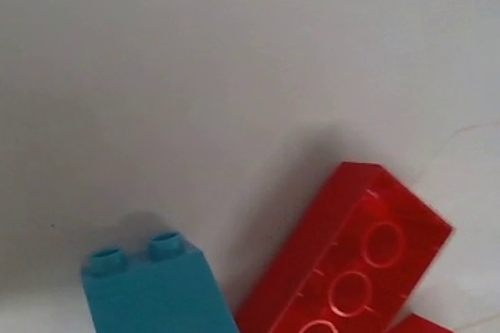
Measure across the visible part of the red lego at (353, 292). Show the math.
True size ~ 3.5 cm
Endpoints: (284, 246), (391, 318)
Size in the image = sqrt((391 - 284)**2 + (318 - 246)**2) = 129 px
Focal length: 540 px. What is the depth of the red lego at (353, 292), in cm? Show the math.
Distance from the camera = focal length * true size / size in the image = 540 * 3.5 / 129 = 14.7 cm
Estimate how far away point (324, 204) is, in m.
0.153
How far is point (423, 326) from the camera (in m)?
0.168
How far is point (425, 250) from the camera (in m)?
0.147
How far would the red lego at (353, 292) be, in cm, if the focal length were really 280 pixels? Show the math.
Distance from the camera = focal length * true size / size in the image = 280 * 3.5 / 129 = 7.6 cm
